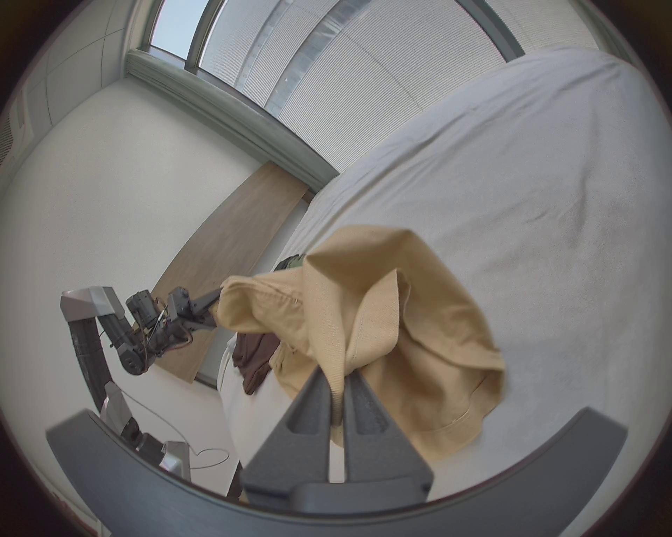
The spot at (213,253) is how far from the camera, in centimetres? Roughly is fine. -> 88
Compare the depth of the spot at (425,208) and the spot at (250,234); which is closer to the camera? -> spot at (425,208)
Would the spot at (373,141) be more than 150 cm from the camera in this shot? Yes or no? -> No
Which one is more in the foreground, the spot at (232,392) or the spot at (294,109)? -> spot at (232,392)
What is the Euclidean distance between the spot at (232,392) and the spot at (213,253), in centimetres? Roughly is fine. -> 72
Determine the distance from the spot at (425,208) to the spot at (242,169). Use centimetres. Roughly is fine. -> 140
